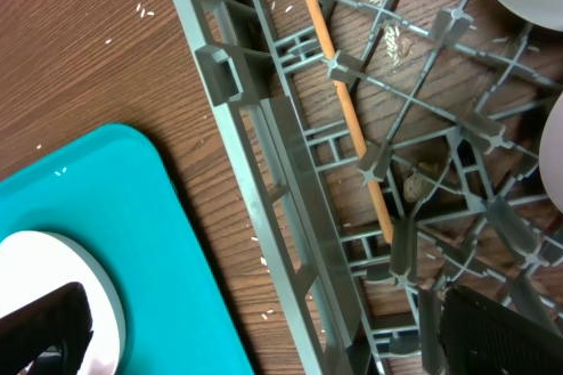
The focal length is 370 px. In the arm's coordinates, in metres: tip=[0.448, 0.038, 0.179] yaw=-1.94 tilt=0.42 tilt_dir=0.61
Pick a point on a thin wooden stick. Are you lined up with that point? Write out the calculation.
Thin wooden stick: at (315, 9)
Spot straight below the gripper: (354, 169)
Error right in the picture ≈ -0.028 m
Error up in the picture ≈ 0.105 m
Picture right, in the arm's axes = (cos(yaw), sin(yaw)) = (cos(-1.94), sin(-1.94)) = (-0.361, -0.933)
Picture up, in the arm's axes = (-sin(yaw), cos(yaw)) = (0.933, -0.361)
Move = error right × picture right + error up × picture up = -0.028 × (-0.361, -0.933) + 0.105 × (0.933, -0.361) = (0.108, -0.012) m
Target = tip + move = (0.448, 0.038) + (0.108, -0.012) = (0.556, 0.026) m
Distance to move = √(0.108² + (-0.012)²) = 0.109 m
Lined up (within 0.02 m)? 0.109 ≥ 0.02, so no
